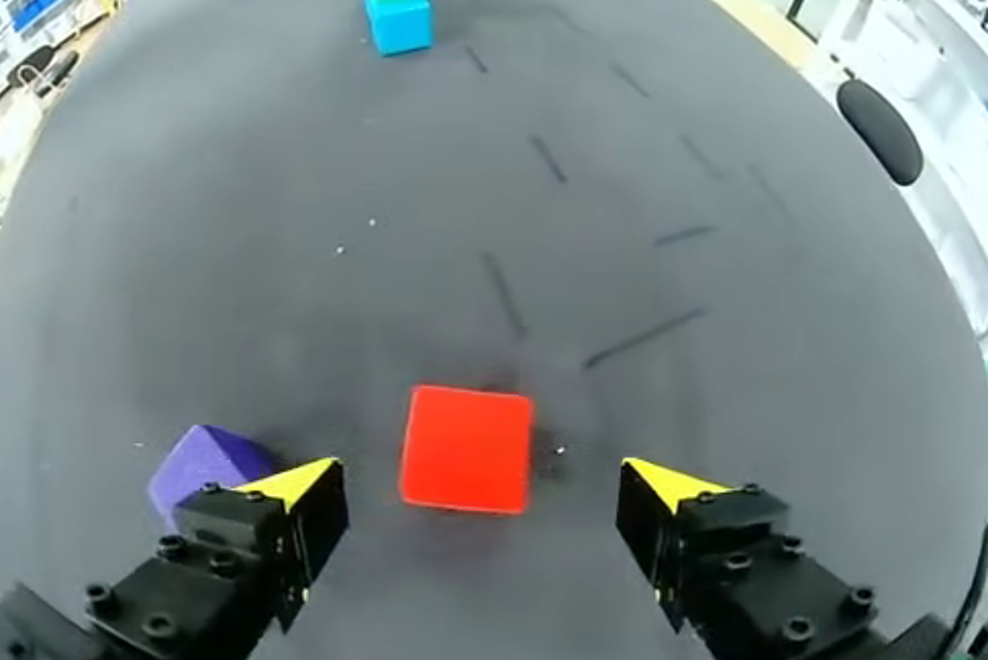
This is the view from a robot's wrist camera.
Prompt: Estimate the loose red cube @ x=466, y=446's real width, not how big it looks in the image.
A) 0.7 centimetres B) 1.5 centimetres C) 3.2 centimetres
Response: C)

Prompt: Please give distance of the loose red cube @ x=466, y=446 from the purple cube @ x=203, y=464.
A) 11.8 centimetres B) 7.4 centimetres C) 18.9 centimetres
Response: B)

